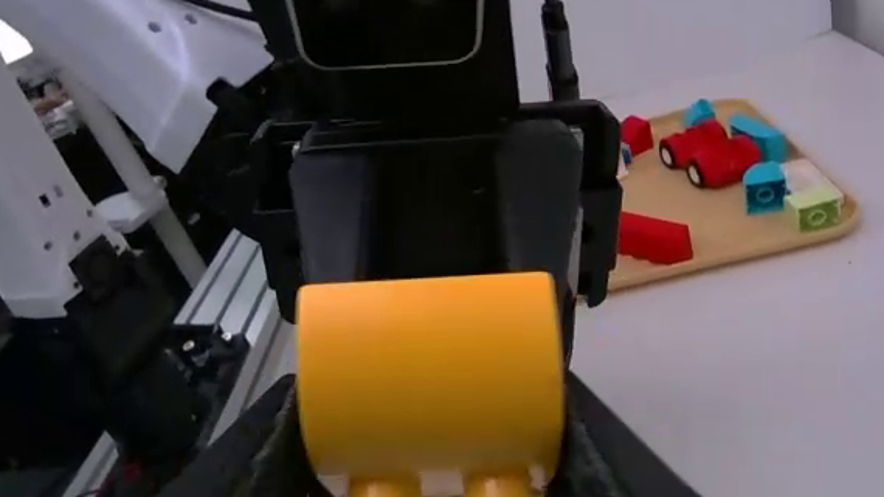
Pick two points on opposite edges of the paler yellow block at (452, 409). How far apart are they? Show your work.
Real size ≈ 3.2 cm
Endpoints: (301, 418), (561, 404)
Size in the image = sqrt((561 - 301)^2 + (418 - 404)^2) = 260 px
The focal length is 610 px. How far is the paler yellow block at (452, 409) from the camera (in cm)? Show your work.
Distance = focal length * real size / size in the image = 610 * 3.2 / 260 = 7.5 cm
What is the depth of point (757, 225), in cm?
50.1
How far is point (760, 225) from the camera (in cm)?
50.0
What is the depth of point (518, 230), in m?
0.127
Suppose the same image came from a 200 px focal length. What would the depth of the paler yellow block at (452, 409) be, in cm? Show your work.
Distance = focal length * real size / size in the image = 200 * 3.2 / 260 = 2.5 cm
